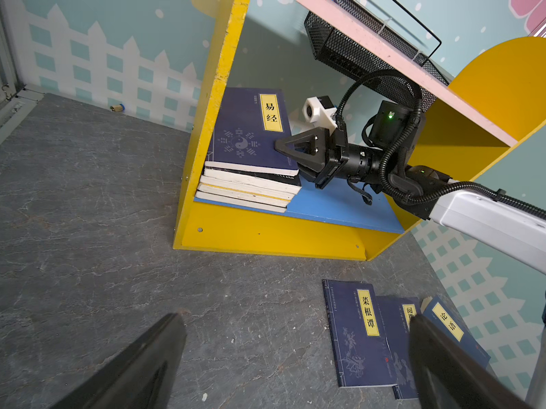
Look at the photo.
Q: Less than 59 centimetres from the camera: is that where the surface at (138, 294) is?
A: yes
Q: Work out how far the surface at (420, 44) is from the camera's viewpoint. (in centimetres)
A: about 57.8 centimetres
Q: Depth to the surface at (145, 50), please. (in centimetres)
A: about 53.7 centimetres
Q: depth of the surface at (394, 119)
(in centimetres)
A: about 30.9 centimetres
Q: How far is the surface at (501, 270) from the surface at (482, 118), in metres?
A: about 0.565 metres
